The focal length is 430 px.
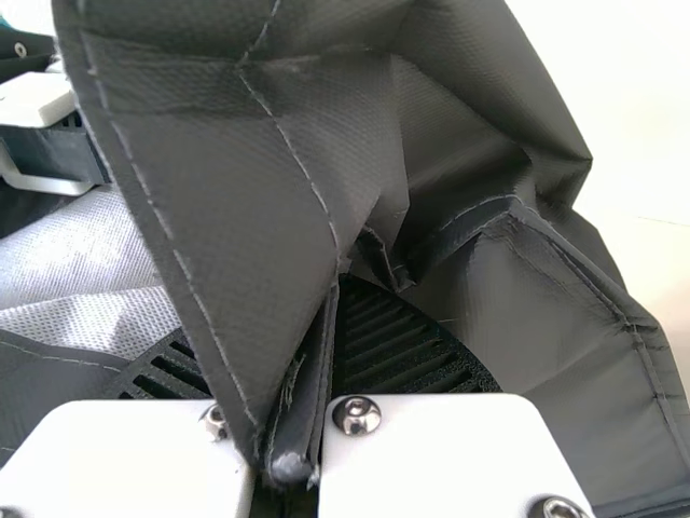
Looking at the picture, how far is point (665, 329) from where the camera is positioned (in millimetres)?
298

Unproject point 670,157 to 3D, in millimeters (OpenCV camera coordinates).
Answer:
(220, -69, 284)

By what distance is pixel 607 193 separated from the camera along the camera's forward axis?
0.356 m

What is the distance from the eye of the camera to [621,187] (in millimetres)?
339

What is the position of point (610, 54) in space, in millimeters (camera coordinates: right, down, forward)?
(157, -121, 248)

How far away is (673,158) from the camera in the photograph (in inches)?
11.15

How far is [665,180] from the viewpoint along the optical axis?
0.305 metres

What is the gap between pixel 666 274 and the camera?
317 millimetres

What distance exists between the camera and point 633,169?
1.034 feet

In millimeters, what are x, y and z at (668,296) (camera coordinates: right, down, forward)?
(238, 28, 309)

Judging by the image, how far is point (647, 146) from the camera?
0.289 m

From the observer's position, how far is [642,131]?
281mm
